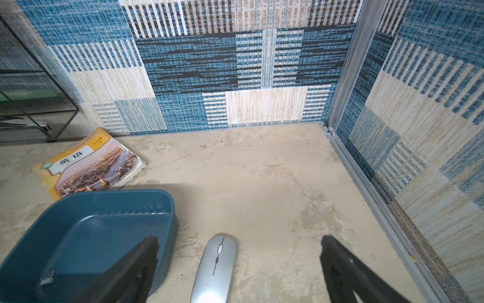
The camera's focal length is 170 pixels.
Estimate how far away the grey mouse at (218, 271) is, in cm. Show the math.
Actual span ≈ 5.6 cm
Endpoints: (198, 267), (231, 275)
Span in pixels = sqrt((231 - 198)^2 + (275 - 267)^2) = 34 px
Depth = focal length * actual span / span in pixels = 170 * 5.6 / 34 = 28.0 cm
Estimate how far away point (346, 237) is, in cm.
32.1
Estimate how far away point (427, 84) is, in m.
0.302
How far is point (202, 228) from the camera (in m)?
0.346
